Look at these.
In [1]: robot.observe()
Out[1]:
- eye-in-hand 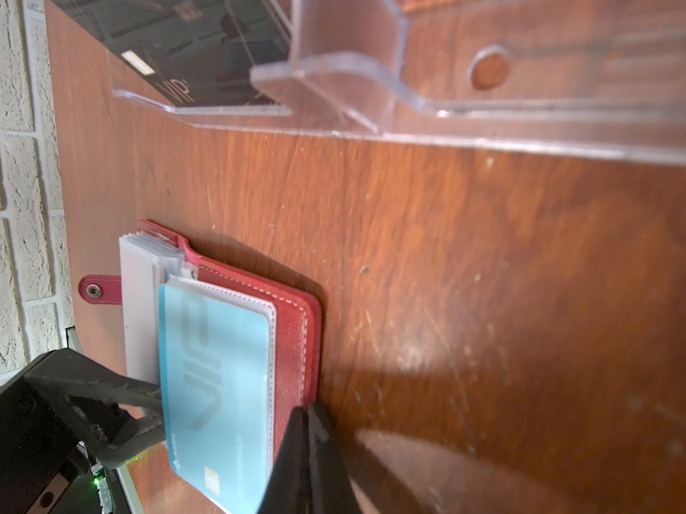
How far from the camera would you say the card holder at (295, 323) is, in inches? 3.5
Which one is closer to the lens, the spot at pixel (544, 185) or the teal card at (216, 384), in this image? spot at pixel (544, 185)
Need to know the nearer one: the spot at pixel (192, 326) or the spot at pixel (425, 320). spot at pixel (425, 320)
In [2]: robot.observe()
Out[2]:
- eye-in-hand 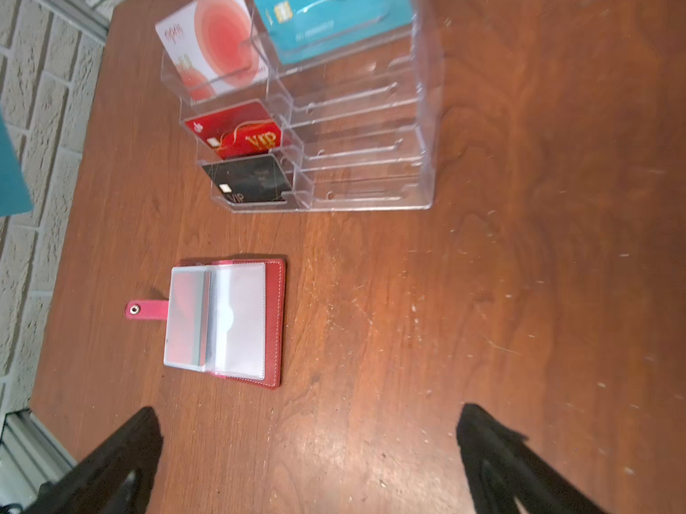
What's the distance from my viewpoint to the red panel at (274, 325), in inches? 10.2
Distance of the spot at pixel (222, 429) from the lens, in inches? 10.9
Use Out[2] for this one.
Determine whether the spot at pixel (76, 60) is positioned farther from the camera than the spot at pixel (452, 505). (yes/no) yes
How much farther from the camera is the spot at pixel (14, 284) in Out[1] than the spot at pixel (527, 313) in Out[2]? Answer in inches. 9.8
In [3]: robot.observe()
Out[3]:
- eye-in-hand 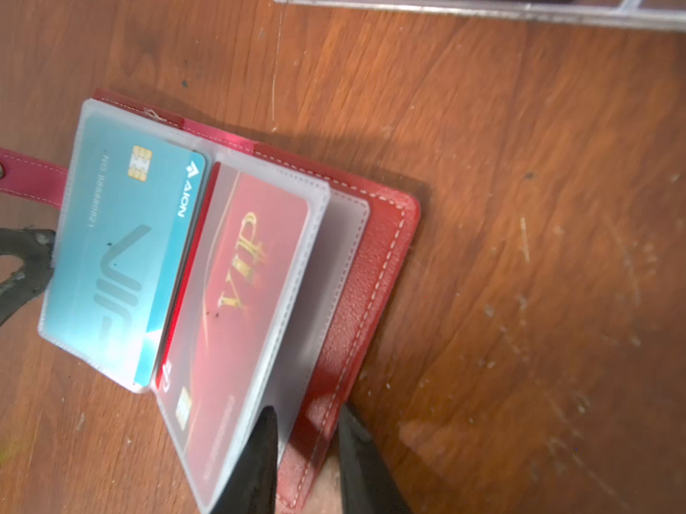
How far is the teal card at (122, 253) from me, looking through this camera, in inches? 4.2
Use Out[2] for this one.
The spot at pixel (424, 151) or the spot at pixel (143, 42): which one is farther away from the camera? spot at pixel (143, 42)
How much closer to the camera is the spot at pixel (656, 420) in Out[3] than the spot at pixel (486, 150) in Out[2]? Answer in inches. 5.4
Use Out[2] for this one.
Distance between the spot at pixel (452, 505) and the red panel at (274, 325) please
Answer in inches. 6.5
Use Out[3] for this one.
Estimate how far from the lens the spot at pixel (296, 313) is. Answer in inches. 3.6
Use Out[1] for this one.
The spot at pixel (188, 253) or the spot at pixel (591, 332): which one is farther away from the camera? spot at pixel (188, 253)
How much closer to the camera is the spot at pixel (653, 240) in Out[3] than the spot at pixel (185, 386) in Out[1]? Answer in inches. 1.7
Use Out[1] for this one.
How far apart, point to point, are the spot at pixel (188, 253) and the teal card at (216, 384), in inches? 2.1
